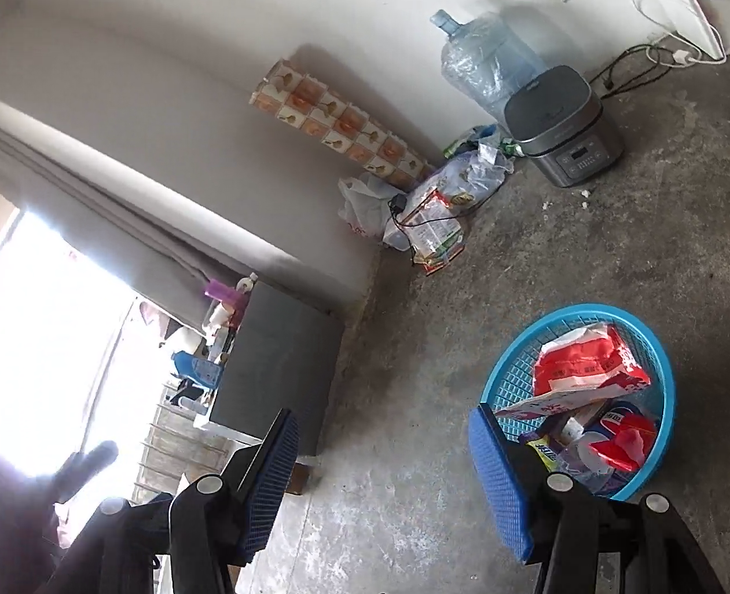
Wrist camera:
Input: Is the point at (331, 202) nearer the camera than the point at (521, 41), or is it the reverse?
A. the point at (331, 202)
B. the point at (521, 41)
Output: B. the point at (521, 41)
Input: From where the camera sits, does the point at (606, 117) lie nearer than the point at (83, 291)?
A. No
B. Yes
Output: B. Yes
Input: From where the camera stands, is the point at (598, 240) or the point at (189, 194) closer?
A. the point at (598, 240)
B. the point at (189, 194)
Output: A. the point at (598, 240)
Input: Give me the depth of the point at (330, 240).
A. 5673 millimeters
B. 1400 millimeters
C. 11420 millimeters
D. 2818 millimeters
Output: B. 1400 millimeters
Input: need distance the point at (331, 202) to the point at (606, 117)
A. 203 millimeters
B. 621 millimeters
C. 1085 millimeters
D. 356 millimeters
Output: C. 1085 millimeters
